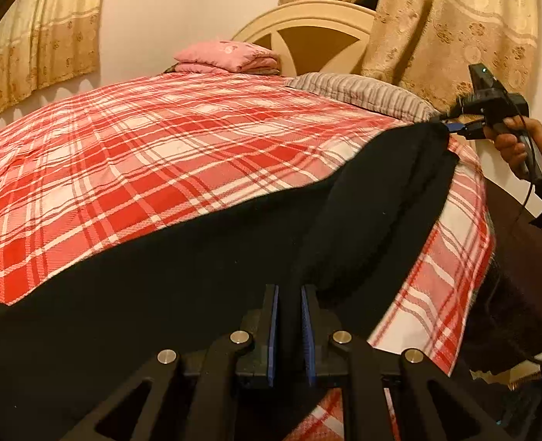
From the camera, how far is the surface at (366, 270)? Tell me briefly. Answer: It's roughly 15.1 centimetres from the lens.
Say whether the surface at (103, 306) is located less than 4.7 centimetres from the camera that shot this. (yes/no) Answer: no
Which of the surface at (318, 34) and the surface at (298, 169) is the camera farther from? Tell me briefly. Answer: Looks like the surface at (318, 34).
